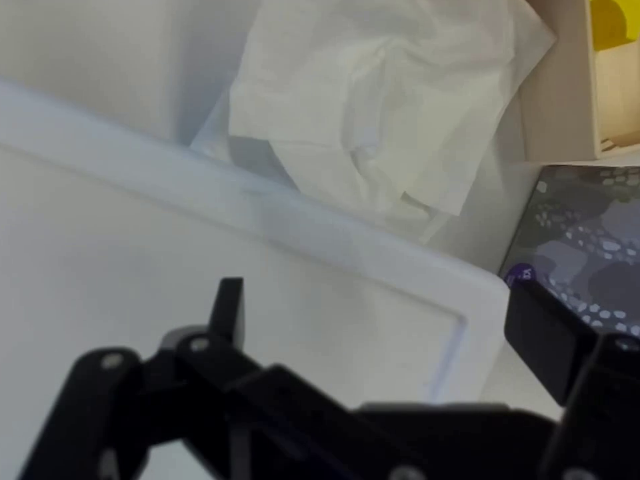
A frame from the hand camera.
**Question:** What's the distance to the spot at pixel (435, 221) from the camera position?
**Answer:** Roughly 35.9 centimetres

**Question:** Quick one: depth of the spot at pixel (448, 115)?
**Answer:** Roughly 33.6 centimetres

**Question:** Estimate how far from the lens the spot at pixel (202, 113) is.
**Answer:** Roughly 30.1 centimetres

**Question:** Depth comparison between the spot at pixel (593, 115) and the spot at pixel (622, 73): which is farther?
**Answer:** The spot at pixel (622, 73)

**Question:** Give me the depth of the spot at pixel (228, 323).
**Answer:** Roughly 12.6 centimetres

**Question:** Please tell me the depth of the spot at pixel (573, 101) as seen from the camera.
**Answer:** Roughly 32.6 centimetres

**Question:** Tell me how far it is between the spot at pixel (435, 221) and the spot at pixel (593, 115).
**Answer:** Roughly 11.4 centimetres

